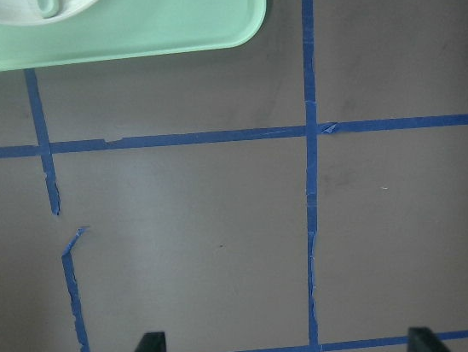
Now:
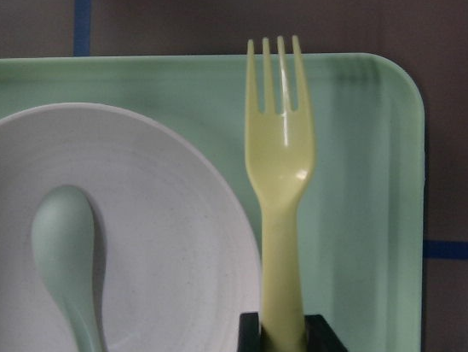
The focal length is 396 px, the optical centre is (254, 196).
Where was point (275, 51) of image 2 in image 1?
out of view
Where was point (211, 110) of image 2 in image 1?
out of view
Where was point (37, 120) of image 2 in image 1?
out of view
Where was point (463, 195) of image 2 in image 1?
out of view
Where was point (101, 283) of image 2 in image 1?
out of view
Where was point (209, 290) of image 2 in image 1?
out of view
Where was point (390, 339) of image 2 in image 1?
out of view
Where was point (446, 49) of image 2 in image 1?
out of view
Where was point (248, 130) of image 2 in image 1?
out of view
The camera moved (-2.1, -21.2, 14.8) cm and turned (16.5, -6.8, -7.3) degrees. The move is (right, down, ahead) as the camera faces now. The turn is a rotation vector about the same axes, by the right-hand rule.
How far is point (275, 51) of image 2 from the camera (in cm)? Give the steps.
Same point in image 1: out of view, so can't triangulate
Estimated depth: about 22.2 cm
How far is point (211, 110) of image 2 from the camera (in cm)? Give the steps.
Same point in image 1: out of view, so can't triangulate
Estimated depth: about 22.2 cm
